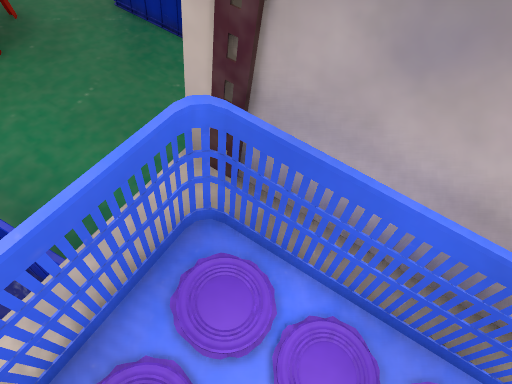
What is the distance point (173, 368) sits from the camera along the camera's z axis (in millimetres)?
285

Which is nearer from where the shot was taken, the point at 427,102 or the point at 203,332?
the point at 427,102

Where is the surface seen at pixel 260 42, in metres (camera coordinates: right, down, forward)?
(0.004, -0.120, 0.273)

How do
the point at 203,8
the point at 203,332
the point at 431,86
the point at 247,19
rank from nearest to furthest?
the point at 431,86 < the point at 247,19 < the point at 203,8 < the point at 203,332

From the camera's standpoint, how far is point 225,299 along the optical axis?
0.320 metres

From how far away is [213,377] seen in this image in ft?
0.951

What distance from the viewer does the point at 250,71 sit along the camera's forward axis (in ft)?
0.953

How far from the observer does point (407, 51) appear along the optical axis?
0.220 m

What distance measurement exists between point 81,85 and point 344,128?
5.017ft

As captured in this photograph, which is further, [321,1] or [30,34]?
[30,34]

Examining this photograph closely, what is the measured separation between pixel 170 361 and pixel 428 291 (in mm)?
271

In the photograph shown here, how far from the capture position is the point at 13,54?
1.551 m

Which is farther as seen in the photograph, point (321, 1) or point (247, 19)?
point (247, 19)

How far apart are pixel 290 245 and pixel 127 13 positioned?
1.953 metres

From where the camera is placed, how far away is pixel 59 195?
215 mm

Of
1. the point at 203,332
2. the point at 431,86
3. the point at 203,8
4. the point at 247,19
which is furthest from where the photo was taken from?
the point at 203,332

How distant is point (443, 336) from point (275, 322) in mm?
170

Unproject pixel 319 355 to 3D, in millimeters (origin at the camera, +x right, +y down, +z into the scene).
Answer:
(56, 145, 303)

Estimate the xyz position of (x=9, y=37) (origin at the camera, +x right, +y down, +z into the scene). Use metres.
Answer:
(-1.166, -0.731, 1.614)

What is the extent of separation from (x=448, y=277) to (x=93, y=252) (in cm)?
32.9

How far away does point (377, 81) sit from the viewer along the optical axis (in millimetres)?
244

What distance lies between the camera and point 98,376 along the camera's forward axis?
27.9cm

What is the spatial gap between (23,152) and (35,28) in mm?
816
